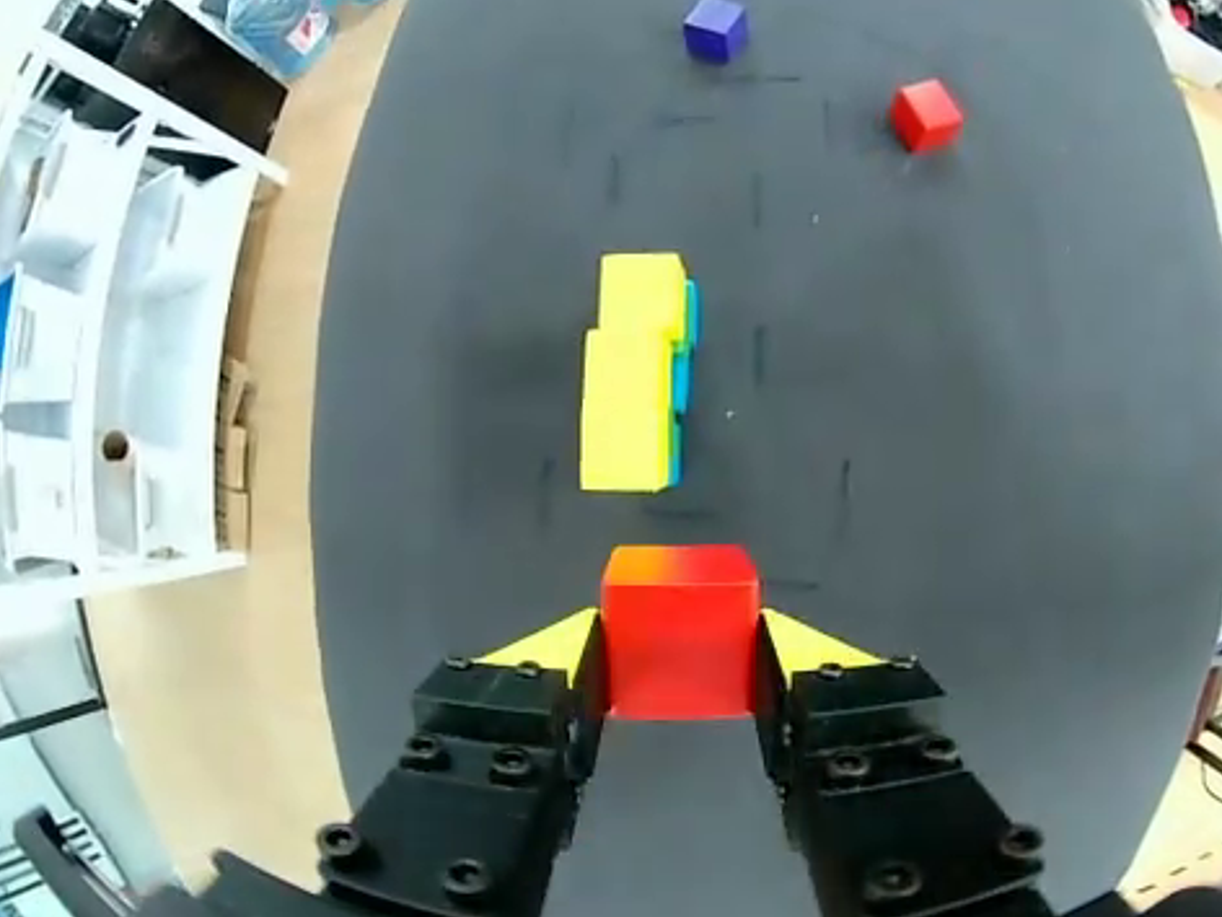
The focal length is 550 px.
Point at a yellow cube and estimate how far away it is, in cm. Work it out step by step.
Position in the image: (643, 283)
Opposite edges: (599, 299), (684, 299)
Size in pixels = 684 - 599 = 85 px
Physical size ~ 3.3 cm
Distance = focal length * physical size / size in pixels = 550 * 3.3 / 85 = 21.4 cm
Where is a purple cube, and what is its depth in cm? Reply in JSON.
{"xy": [713, 24], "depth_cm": 27.3}
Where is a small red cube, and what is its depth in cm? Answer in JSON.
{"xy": [925, 115], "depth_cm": 25.3}
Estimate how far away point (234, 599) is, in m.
1.14
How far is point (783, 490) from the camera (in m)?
0.28
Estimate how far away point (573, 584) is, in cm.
29.4
